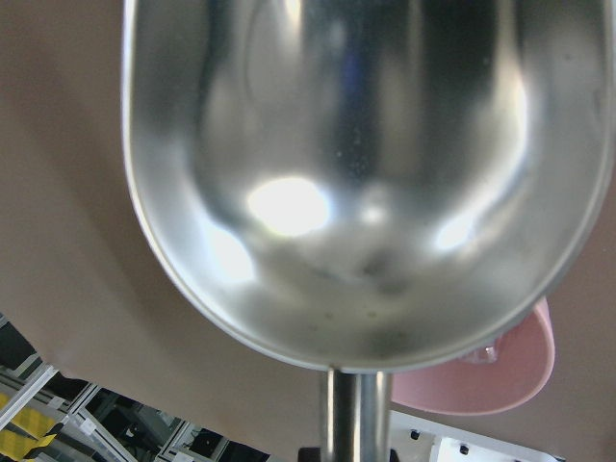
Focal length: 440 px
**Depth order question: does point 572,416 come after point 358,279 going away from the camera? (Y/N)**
Y.

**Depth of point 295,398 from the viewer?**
74.9 centimeters.

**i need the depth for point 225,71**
9.4 centimeters.

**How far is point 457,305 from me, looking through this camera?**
8.6 centimeters.

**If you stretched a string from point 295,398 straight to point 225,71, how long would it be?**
72.8 centimeters.

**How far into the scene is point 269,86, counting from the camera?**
9.8 centimeters.

